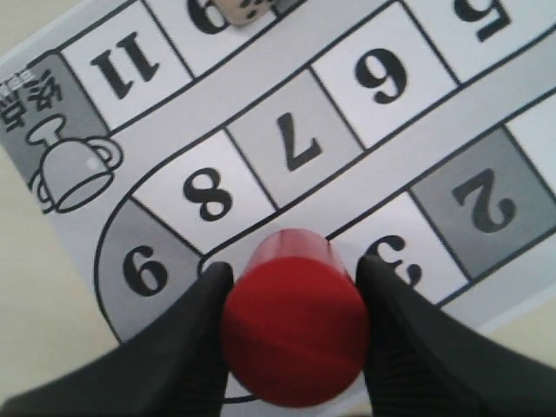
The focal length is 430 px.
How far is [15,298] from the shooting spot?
201mm

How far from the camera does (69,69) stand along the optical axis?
0.651ft

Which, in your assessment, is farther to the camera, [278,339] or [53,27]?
[53,27]

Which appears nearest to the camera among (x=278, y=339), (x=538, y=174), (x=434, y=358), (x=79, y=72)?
(x=434, y=358)

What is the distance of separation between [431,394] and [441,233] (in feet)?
0.408

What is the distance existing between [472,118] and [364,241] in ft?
0.219

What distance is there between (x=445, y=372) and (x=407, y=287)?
3.5 cm

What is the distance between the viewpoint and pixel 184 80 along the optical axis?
7.56 inches

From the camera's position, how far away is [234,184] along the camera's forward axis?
0.188 metres

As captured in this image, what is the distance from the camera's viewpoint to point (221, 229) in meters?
0.189

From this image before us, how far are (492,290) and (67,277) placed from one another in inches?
7.27

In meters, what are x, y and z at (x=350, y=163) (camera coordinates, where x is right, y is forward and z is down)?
(0.031, 0.182, -0.012)

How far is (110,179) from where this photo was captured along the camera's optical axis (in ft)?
0.643

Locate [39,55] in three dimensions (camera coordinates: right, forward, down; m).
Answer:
(-0.110, 0.200, -0.063)

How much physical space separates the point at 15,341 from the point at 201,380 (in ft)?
0.546

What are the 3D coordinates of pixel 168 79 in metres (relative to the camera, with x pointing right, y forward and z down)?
(-0.049, 0.193, -0.050)

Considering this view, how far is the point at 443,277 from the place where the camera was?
0.582ft

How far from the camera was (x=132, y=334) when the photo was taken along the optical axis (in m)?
0.194

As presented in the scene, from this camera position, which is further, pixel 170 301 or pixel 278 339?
pixel 170 301

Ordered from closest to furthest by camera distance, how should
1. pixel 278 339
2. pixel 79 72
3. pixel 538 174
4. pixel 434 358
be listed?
pixel 434 358
pixel 278 339
pixel 538 174
pixel 79 72

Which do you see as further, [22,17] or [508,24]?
[22,17]

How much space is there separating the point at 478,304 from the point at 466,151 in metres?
0.062

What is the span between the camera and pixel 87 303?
0.645 ft
